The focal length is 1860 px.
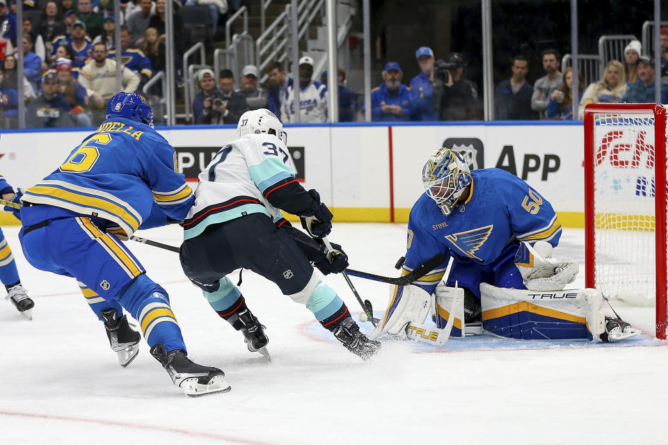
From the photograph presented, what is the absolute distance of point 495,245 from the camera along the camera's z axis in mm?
7074

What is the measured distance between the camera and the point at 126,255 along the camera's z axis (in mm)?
5875

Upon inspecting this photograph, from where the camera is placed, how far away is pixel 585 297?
6.81m

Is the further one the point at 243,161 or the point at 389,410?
the point at 243,161

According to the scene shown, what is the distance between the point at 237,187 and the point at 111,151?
43cm

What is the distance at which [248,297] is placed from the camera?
9.35 metres

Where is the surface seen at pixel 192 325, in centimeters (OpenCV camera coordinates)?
(-62, 45, 816)

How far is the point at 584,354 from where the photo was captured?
21.4 ft

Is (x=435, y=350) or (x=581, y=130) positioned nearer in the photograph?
(x=435, y=350)

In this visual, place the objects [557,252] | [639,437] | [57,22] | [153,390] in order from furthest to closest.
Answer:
[57,22], [557,252], [153,390], [639,437]

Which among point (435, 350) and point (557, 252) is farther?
point (557, 252)

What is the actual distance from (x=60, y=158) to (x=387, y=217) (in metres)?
2.95

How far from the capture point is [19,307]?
856cm

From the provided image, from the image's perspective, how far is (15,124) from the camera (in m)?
16.2

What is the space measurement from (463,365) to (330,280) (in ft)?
13.3

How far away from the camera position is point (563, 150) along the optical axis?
13.9m

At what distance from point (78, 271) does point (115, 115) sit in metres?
0.69

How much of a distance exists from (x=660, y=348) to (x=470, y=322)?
95 centimetres

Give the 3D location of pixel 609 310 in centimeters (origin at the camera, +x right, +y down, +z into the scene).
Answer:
(113, 36, 763)

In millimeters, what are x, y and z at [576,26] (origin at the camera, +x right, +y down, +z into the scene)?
(1836, -1488, 14094)

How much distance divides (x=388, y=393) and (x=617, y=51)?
28.8ft

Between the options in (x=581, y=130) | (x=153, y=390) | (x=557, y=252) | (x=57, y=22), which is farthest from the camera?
(x=57, y=22)

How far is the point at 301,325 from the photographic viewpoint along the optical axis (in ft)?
26.2
